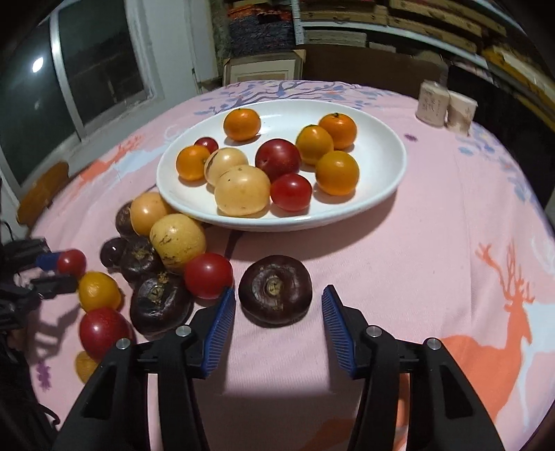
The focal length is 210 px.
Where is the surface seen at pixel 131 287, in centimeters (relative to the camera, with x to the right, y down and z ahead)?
(-11.9, 4.1, 13.9)

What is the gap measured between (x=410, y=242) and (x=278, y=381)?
0.13m

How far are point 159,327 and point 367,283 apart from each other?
133 mm

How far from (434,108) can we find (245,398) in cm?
50.1

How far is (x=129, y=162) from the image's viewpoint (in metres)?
0.28

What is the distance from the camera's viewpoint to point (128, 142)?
1.120 ft

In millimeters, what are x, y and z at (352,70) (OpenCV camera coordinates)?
(431, -977, 922)

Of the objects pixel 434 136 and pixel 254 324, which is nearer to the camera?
pixel 254 324

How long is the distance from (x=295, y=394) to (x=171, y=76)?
65.21 inches

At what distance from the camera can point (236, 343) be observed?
111mm

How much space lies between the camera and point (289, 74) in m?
1.08

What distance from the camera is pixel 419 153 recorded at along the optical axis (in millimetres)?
230

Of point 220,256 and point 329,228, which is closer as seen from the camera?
point 220,256

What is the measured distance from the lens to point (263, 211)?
16.6 centimetres

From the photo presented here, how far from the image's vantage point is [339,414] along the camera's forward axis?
0.08m

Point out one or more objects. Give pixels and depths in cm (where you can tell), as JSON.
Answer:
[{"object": "dark purple fruit", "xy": [276, 290], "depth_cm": 11.1}, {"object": "white plate", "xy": [389, 180]}]

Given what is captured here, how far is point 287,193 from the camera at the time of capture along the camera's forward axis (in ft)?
0.48

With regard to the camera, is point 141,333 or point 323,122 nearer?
point 141,333
